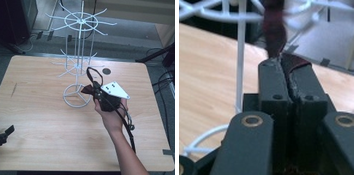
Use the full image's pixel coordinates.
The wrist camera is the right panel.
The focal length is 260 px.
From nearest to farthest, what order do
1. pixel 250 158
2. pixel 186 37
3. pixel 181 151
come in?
pixel 250 158
pixel 181 151
pixel 186 37

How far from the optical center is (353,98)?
0.409 meters

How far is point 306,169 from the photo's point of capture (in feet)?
0.274

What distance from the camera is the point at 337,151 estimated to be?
6.3 cm

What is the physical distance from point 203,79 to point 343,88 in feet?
0.743

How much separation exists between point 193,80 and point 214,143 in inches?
5.09

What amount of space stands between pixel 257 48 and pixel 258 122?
0.435 m

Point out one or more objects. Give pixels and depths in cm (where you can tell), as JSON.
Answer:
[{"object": "dark maroon looped headband", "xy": [276, 23], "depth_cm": 10.9}, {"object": "white wire display rack", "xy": [207, 0]}]

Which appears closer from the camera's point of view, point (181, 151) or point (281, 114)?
point (281, 114)

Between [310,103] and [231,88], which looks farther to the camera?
[231,88]

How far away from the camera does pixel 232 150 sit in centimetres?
5.9

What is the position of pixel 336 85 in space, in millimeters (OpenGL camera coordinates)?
(115, 4, -432)

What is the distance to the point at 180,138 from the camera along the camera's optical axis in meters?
0.321

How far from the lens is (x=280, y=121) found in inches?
3.11

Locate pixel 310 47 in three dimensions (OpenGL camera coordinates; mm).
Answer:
(351, 325, -2082)

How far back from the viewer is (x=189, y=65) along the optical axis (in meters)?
0.443

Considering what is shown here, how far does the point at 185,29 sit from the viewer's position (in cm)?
55.2

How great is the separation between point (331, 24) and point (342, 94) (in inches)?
85.20
